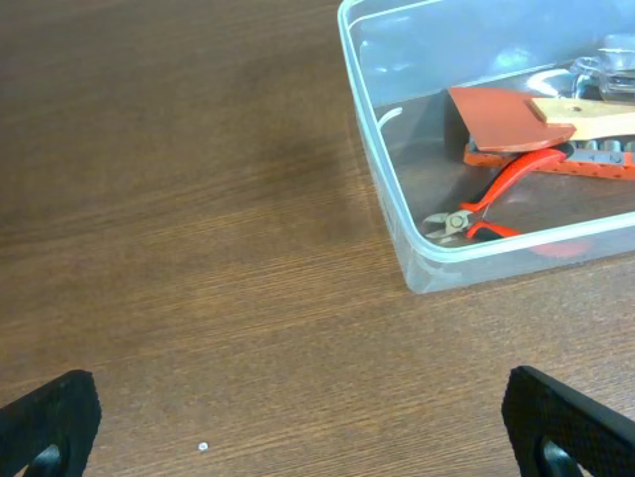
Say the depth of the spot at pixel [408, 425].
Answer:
The camera is 259 mm from the spot at pixel [408, 425].
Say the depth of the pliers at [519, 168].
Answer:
The camera is 296 mm from the pliers at [519, 168].
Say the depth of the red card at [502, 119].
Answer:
The camera is 309 mm from the red card at [502, 119].
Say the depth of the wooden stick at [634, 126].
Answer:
The camera is 299 mm from the wooden stick at [634, 126].
